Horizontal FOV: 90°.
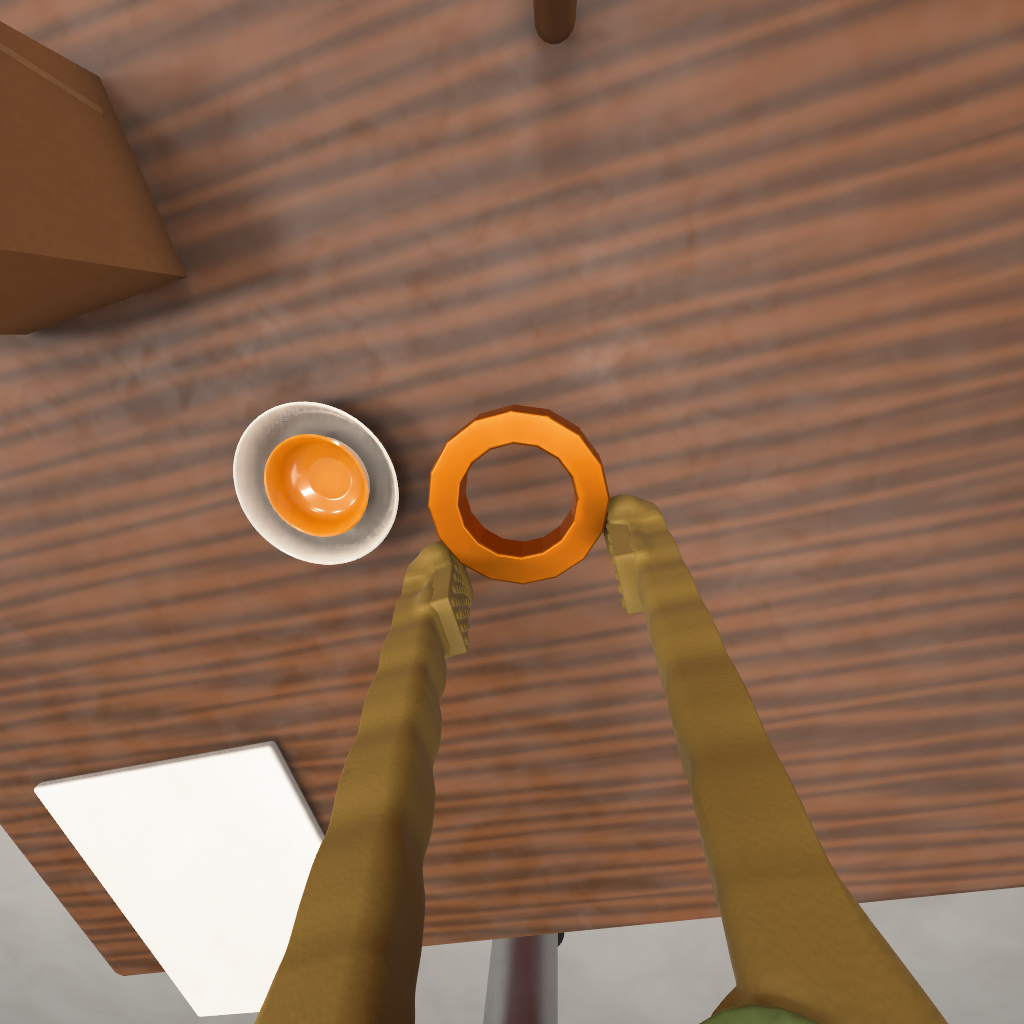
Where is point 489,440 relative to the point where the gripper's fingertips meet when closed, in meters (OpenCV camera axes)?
(-0.015, -0.036, -0.020)

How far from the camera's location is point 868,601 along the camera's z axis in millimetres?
397

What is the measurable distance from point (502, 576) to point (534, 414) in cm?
5.4

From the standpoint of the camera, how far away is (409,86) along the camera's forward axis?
311 mm

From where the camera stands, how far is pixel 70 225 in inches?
10.90

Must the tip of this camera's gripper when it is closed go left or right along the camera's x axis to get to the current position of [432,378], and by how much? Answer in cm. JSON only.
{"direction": "left", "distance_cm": 6.5}

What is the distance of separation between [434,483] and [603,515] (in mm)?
53

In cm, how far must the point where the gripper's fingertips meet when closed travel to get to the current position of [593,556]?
23.8

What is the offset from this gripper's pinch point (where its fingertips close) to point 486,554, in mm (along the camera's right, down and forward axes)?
(-16, -1, -7)

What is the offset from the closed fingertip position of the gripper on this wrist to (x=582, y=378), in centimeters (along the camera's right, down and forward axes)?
(4.2, -10.9, 18.7)

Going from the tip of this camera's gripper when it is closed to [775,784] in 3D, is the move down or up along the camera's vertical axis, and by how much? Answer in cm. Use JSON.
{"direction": "down", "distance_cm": 1.9}

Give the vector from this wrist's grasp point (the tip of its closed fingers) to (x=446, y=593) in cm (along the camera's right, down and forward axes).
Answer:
(-2.6, 0.8, -3.1)

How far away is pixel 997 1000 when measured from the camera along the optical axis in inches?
75.30

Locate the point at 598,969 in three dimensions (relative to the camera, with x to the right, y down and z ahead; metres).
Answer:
(0.345, 1.823, 2.038)

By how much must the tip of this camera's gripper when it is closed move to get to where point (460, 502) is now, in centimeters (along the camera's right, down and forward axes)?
(-2.4, -1.8, -1.0)

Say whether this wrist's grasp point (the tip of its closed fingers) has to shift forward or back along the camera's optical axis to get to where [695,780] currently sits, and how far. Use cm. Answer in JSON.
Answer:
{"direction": "back", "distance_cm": 10.5}

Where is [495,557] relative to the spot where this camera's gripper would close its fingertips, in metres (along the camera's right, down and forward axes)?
(-0.013, 0.000, -0.007)

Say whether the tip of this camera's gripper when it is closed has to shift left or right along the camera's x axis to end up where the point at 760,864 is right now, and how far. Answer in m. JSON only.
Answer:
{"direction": "right", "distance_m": 0.019}

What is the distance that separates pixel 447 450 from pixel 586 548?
0.174ft

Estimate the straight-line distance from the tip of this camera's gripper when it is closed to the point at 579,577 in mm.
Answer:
245
